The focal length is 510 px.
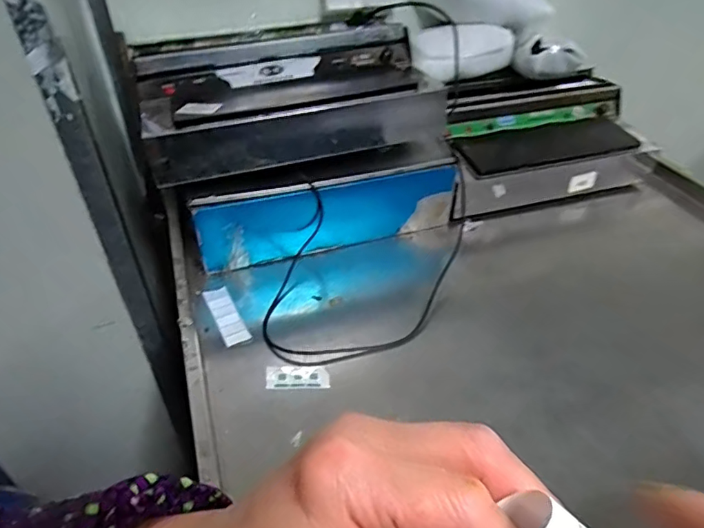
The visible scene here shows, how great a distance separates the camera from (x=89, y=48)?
1.049m

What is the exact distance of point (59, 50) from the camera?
0.727 metres

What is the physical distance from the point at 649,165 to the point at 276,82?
2.646 ft

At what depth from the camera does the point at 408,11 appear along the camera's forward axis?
3.638 feet

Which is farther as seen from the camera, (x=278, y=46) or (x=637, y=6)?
(x=637, y=6)

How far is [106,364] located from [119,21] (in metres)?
0.687

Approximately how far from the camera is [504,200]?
102.3 cm

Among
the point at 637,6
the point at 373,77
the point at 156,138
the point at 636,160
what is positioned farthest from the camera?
the point at 637,6

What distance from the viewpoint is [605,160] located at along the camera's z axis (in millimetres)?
1078

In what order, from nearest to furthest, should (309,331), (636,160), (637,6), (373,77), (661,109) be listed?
(309,331) → (373,77) → (636,160) → (637,6) → (661,109)

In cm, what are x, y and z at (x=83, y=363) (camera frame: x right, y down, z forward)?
(-52.3, 19.4, 98.4)

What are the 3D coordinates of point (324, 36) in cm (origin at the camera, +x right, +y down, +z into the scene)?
(-5.0, -41.6, 92.5)

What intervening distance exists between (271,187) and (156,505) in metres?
0.656

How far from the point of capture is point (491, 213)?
3.388 feet

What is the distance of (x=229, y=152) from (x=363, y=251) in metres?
0.320

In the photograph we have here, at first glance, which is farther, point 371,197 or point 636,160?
point 636,160

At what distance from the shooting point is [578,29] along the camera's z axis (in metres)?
1.421

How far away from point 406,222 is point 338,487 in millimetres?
852

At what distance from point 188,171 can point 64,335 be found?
1.379 feet

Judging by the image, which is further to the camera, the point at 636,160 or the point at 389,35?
the point at 636,160

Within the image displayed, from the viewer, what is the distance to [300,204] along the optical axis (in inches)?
34.65

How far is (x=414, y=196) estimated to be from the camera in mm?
960

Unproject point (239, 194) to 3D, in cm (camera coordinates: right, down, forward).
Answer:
(-18.3, -11.4, 82.3)
